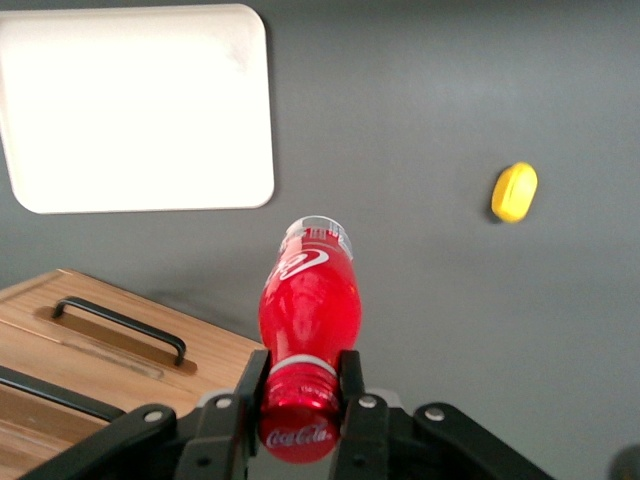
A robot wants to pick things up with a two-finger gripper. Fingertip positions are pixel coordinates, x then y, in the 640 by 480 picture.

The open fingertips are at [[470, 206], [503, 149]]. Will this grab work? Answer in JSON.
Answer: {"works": false, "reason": "misses"}

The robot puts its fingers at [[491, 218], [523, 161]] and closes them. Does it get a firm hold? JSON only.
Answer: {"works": true}

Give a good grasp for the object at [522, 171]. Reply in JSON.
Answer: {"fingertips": [[483, 186], [532, 203]]}

